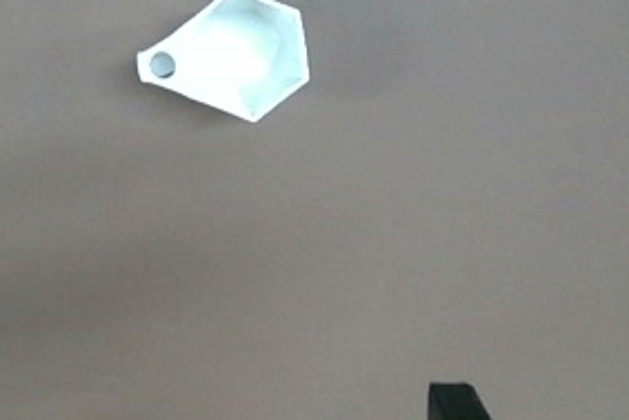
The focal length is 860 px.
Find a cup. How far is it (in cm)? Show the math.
Location: (241, 52)
Opposite edges: (177, 29), (308, 79)
Span in the image = sqrt((308 - 177)^2 + (79 - 29)^2) = 140 px
Actual span ≈ 9.7 cm
Distance from the camera = focal length * actual span / span in the image = 860 * 9.7 / 140 = 59.6 cm
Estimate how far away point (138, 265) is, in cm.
66.7
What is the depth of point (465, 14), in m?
0.642
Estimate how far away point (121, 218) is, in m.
0.663
